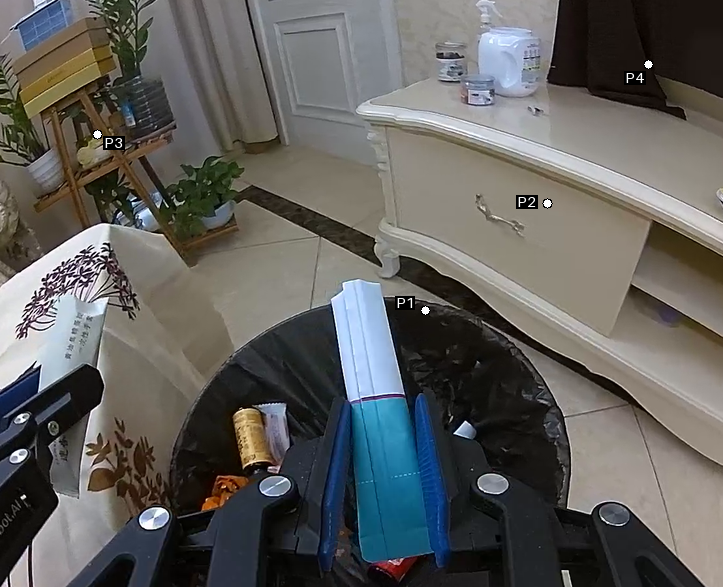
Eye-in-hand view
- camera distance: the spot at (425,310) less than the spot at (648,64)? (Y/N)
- Y
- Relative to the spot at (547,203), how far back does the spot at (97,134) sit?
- 16.3 inches
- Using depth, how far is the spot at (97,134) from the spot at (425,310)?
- 51.9 inches
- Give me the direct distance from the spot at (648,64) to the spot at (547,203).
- 20.0 inches
